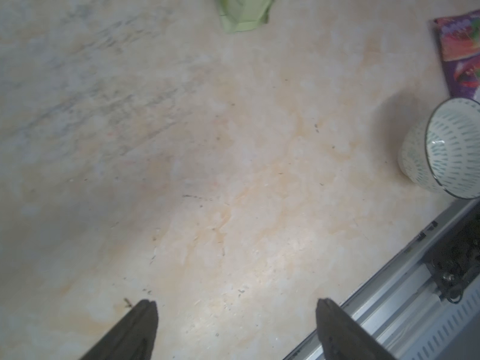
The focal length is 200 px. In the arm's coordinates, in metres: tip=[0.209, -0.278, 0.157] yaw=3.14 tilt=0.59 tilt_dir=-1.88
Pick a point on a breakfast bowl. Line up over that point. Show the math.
Breakfast bowl: at (462, 149)
Going straight down, the gripper lands at: (205, 248)
Offset right in the image ≈ 0.340 m
Offset up in the image ≈ 0.117 m
Image right, in the arm's axes = (cos(yaw), sin(yaw)) = (cos(3.14), sin(3.14)) = (-1.000, 0.002)
Image up, in the arm's axes = (-sin(yaw), cos(yaw)) = (-0.002, -1.000)
Move = offset right × image right + offset up × image up = 0.340 × (-1.000, 0.002) + 0.117 × (-0.002, -1.000) = (-0.340, -0.116) m
Goal = tip + move = (0.209, -0.278) + (-0.340, -0.116) = (-0.131, -0.394) m
Length of the move = √((-0.340)² + (-0.116)²) = 0.359 m
Lined up before moving (within 0.02 m)? 0.359 ≥ 0.02, so no
